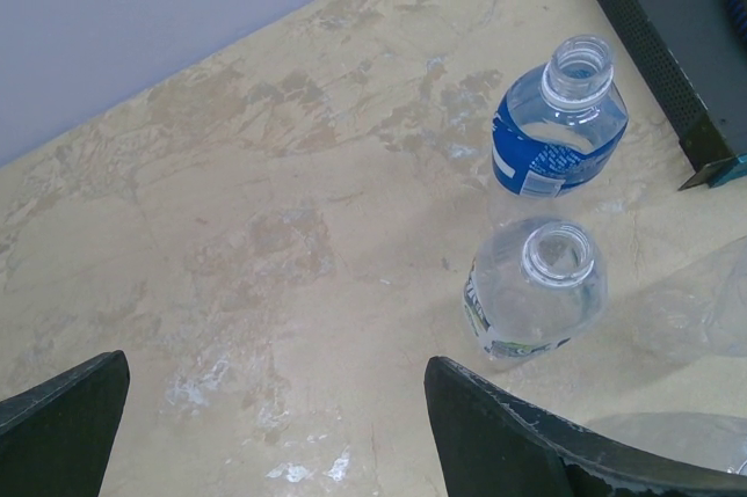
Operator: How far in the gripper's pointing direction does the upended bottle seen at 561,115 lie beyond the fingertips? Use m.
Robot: around 0.153m
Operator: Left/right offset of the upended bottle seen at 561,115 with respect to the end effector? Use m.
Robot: right by 0.142m
